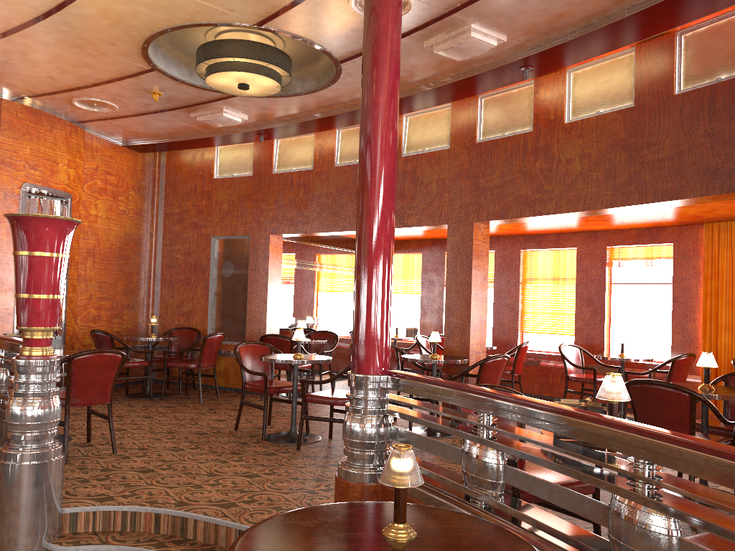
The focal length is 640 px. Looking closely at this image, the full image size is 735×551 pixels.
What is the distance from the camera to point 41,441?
3.42m

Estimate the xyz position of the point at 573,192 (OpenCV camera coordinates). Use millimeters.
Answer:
(1756, -784, 5436)

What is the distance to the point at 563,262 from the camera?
8.58m

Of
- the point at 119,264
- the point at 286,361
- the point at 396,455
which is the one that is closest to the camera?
the point at 396,455

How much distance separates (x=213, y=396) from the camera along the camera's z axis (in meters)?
7.87

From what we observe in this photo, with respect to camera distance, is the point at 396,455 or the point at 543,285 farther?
the point at 543,285

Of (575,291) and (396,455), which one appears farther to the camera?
(575,291)

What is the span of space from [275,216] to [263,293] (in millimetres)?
1004

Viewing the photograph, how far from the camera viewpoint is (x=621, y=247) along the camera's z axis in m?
8.02

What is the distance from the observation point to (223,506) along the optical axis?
3711 mm

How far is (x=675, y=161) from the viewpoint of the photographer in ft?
15.4

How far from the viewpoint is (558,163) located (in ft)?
18.3

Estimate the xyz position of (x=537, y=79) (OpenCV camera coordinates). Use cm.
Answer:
(154, -187, 579)

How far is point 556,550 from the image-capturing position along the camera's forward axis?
2213mm

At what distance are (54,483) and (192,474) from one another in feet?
3.54

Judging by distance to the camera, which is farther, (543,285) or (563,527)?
(543,285)

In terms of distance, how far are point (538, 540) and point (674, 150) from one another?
349cm

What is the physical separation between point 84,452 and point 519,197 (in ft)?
14.0

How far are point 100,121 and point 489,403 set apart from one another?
21.0 feet

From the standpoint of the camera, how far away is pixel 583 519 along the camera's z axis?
9.62 feet

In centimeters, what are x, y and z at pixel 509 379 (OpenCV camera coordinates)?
(202, 135, 902)

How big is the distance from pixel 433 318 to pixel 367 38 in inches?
270

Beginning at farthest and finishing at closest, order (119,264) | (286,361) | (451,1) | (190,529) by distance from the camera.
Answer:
(119,264) → (286,361) → (451,1) → (190,529)
